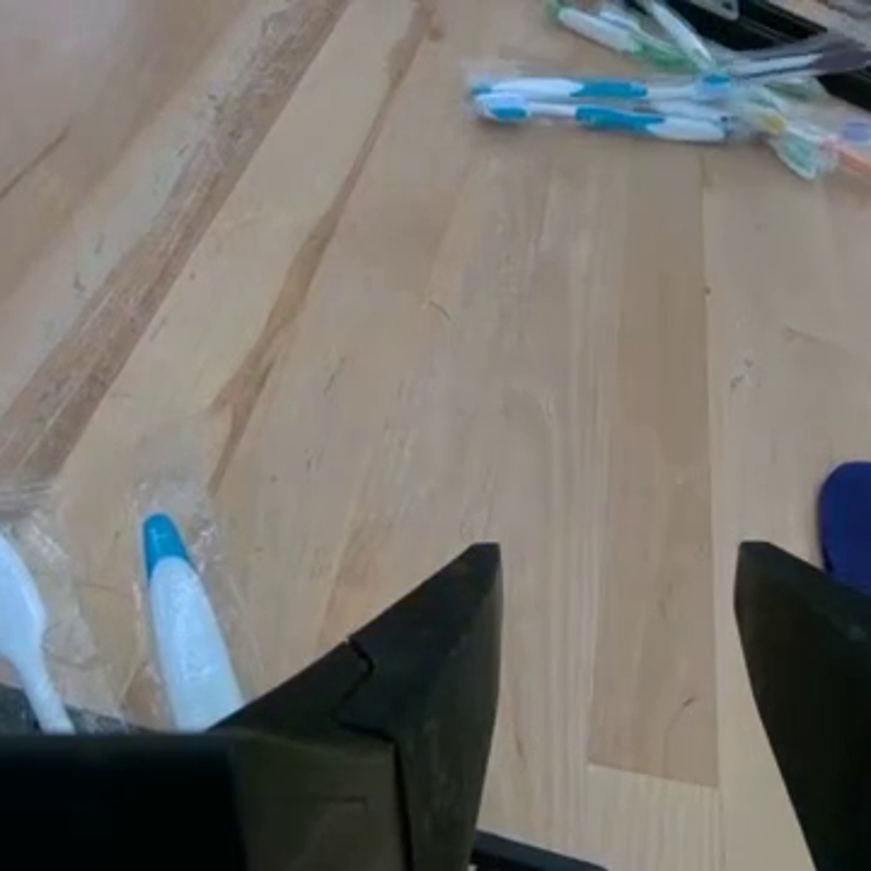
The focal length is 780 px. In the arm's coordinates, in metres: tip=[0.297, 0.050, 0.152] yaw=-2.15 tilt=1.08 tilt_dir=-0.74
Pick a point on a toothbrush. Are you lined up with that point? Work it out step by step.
Toothbrush: pixel (189, 642)
Where the gripper would land if it went straight down: (418, 833)
Gap right in the image ≈ -0.065 m
Gap up in the image ≈ 0.019 m
Image right, in the arm's axes = (cos(yaw), sin(yaw)) = (cos(-2.15), sin(-2.15)) = (-0.547, -0.837)
Image up, in the arm's axes = (-sin(yaw), cos(yaw)) = (0.837, -0.547)
Move = gap right * image right + gap up * image up = -0.065 * (-0.547, -0.837) + 0.019 * (0.837, -0.547) = (0.051, 0.044) m
New position = tip + move = (0.297, 0.050) + (0.051, 0.044) = (0.348, 0.094) m
Distance to move = sqrt(0.051^2 + 0.044^2) = 0.067 m
Lined up (within 0.02 m)? 0.067 >= 0.02, so no
